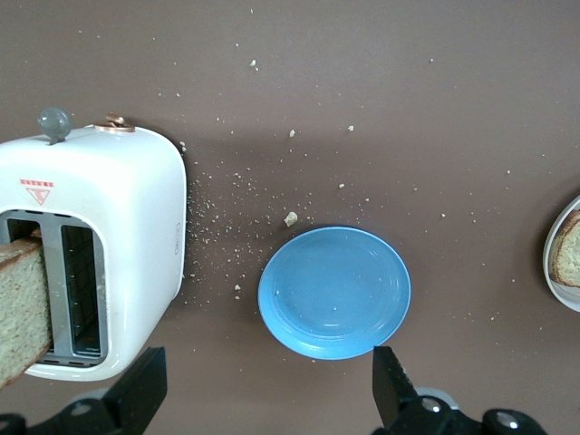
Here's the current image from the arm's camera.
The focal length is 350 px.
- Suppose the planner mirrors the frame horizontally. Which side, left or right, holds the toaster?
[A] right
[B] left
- A
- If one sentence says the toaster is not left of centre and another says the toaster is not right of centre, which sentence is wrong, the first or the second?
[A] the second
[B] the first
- B
